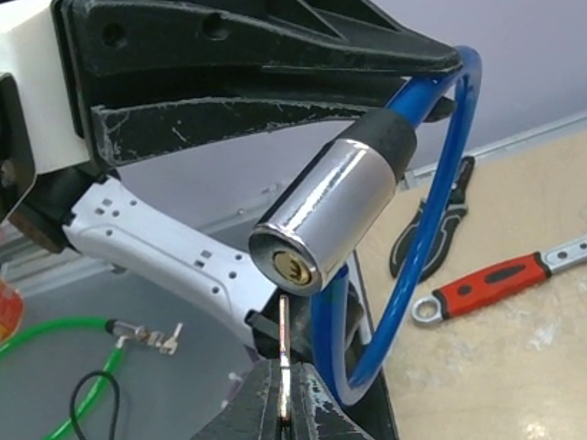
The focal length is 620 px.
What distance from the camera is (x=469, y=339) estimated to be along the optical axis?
569 millimetres

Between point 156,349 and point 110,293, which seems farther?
point 110,293

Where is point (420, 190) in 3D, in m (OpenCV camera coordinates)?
(0.145, -0.032, 0.717)

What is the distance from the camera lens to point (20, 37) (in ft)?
0.670

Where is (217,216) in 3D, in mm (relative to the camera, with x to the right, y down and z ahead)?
(-98, -3, 810)

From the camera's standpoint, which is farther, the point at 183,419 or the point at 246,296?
the point at 183,419

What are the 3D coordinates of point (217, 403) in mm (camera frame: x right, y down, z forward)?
(-76, 185, 612)

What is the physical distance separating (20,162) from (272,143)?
0.549m

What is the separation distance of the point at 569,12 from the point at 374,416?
0.468 meters

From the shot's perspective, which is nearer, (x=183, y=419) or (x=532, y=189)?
(x=183, y=419)

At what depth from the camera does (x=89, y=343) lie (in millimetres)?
730

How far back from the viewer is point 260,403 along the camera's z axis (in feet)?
0.346

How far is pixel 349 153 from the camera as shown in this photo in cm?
17.3

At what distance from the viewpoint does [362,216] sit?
0.543 feet

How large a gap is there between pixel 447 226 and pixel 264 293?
0.824 feet

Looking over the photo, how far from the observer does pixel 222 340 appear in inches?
26.09

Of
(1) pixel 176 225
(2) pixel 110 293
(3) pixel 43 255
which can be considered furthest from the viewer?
(3) pixel 43 255

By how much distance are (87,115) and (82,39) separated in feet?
0.090

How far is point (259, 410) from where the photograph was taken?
0.102 meters

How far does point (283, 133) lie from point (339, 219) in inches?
23.49

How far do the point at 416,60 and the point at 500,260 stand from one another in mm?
448

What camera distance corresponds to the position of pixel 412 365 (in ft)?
1.877

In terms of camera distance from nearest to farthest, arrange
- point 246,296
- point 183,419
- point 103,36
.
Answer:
1. point 103,36
2. point 246,296
3. point 183,419
